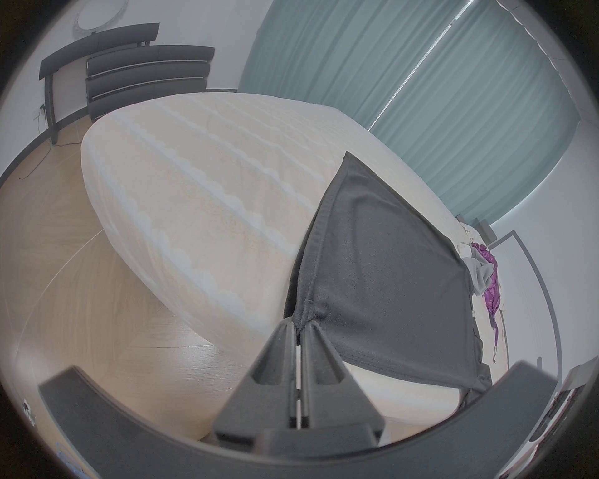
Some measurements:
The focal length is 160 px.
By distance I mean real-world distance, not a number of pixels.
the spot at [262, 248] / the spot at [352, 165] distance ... 0.30 meters
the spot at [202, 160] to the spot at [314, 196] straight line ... 0.16 meters
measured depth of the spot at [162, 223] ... 0.12 meters
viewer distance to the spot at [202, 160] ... 0.17 meters
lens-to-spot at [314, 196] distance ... 0.23 meters
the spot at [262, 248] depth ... 0.15 meters
